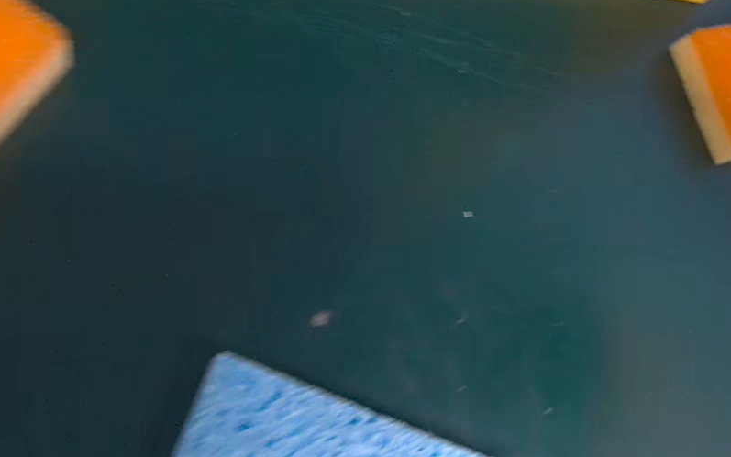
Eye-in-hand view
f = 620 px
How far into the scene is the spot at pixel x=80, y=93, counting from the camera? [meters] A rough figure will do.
The spot at pixel x=80, y=93 sits about 0.22 m away.
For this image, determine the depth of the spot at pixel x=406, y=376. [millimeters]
Estimated at 232 mm.
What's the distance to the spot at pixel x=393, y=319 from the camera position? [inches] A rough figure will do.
It's roughly 9 in from the lens.
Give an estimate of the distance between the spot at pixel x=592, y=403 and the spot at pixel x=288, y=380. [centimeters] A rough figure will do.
Approximately 13 cm.
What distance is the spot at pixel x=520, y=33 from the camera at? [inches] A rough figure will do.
Maybe 11 in.
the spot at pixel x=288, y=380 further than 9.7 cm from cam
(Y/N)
Y
